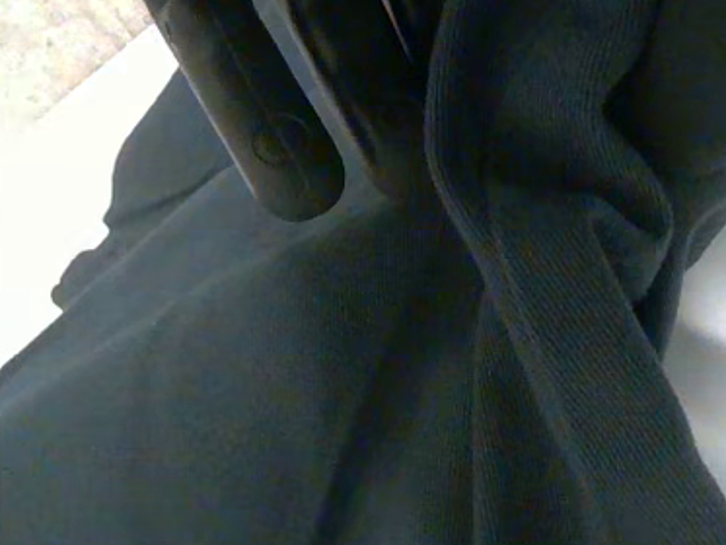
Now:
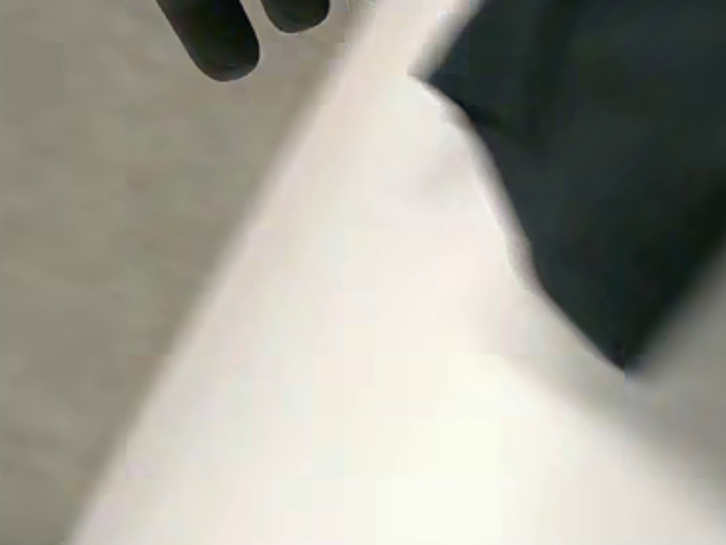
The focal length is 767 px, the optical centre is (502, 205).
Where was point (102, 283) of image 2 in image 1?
out of view
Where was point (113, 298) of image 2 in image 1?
out of view
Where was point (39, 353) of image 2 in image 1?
out of view
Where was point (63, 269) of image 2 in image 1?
out of view
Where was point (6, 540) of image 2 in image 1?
out of view
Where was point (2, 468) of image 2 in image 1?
out of view
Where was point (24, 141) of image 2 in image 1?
out of view
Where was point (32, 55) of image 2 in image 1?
out of view
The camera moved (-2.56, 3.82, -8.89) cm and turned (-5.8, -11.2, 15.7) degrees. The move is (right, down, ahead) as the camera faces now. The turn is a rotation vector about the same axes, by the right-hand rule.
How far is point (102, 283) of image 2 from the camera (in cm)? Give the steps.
Match in image 1: out of view, so can't triangulate
Depth by eye ≈ 70.3 cm
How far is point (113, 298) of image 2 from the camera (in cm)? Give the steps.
Match in image 1: out of view, so can't triangulate
Depth by eye ≈ 71.0 cm
